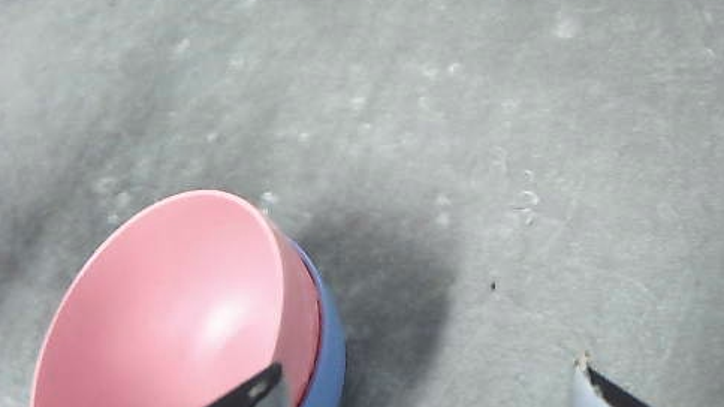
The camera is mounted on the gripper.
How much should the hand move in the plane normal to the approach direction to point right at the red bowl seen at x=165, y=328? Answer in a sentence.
The gripper should go 141 mm to the left and 97 mm down.
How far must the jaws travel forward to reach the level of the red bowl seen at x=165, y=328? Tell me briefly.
Roughly 208 mm ahead of the tips.
